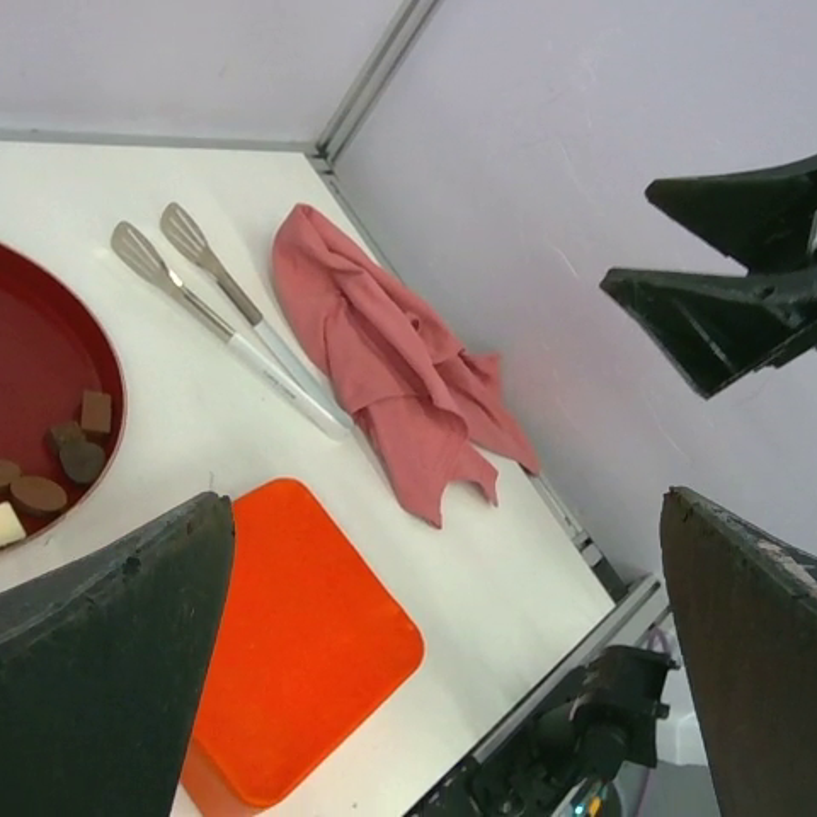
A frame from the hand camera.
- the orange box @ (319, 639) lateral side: left
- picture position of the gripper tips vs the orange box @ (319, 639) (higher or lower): higher
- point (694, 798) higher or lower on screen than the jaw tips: lower
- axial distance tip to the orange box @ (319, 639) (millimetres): 128
